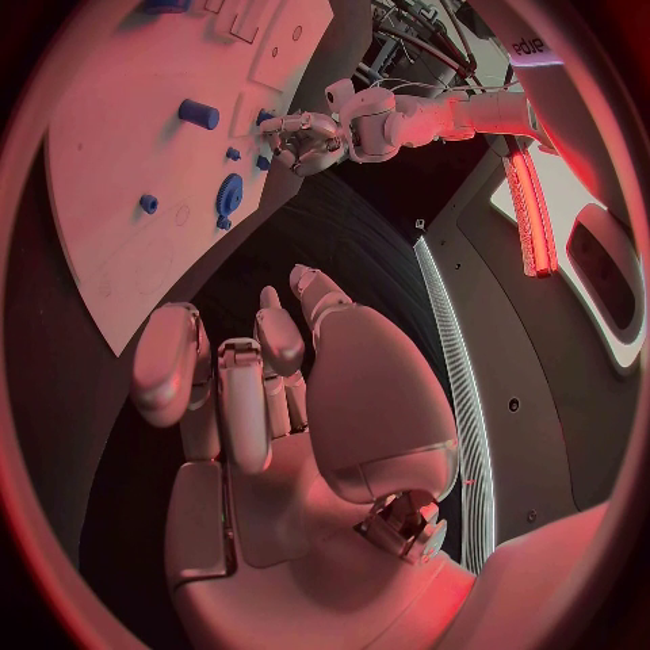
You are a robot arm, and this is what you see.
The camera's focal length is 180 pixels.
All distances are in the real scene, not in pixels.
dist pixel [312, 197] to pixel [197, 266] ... 1.5 m
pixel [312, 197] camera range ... 1.5 m
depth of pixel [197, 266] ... 0.3 m
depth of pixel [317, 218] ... 1.4 m
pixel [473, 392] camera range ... 1.1 m
